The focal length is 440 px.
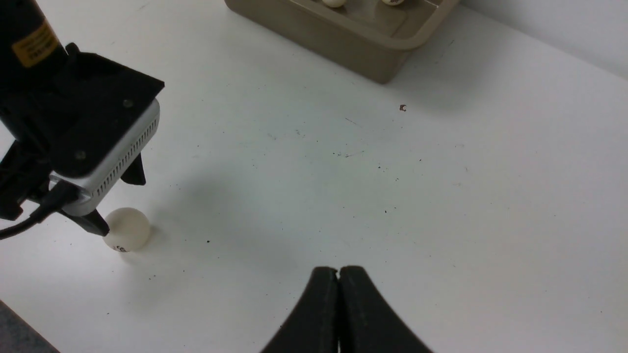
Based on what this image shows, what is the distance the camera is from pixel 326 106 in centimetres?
51.8

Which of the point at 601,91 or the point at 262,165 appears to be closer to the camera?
the point at 262,165

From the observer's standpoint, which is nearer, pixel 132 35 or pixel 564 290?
pixel 564 290

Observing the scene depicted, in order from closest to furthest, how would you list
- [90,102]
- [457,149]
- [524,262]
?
1. [90,102]
2. [524,262]
3. [457,149]

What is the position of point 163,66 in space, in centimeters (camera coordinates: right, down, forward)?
(-19.2, -14.2, 53.6)

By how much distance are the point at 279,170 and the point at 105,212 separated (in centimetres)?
17.7

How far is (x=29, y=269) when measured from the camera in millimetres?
413

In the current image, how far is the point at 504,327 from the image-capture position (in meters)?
0.407

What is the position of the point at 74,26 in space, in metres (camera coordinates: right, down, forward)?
(-0.311, -0.198, 0.560)

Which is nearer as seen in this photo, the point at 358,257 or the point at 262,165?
the point at 358,257

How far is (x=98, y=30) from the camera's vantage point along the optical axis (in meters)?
0.559

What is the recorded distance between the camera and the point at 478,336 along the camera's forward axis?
0.403 metres

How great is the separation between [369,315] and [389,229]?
0.364 metres

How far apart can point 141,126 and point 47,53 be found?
0.067 meters

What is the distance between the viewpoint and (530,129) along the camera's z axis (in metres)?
0.516

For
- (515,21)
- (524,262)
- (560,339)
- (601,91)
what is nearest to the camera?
(560,339)

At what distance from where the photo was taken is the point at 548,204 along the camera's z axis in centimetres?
46.9

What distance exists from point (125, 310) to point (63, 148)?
0.651 ft

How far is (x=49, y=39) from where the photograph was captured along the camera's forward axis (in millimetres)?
266

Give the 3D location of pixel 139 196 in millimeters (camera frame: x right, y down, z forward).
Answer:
(-186, 12, 453)

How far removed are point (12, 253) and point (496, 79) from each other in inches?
22.03

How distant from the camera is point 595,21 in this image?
0.540 metres

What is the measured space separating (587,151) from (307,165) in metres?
0.317
